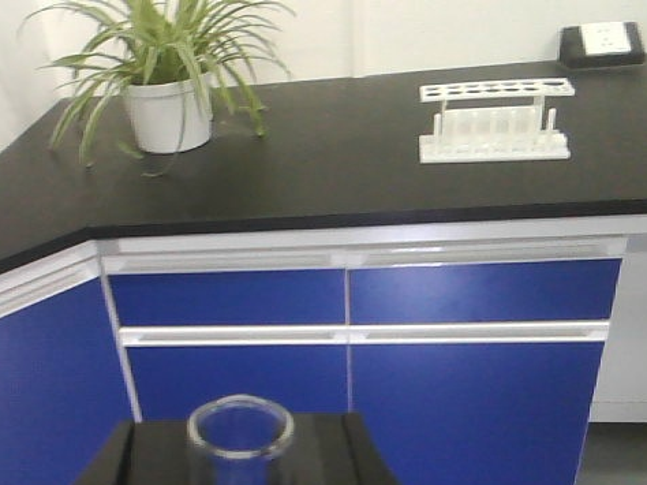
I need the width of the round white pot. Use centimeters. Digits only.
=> 14.5
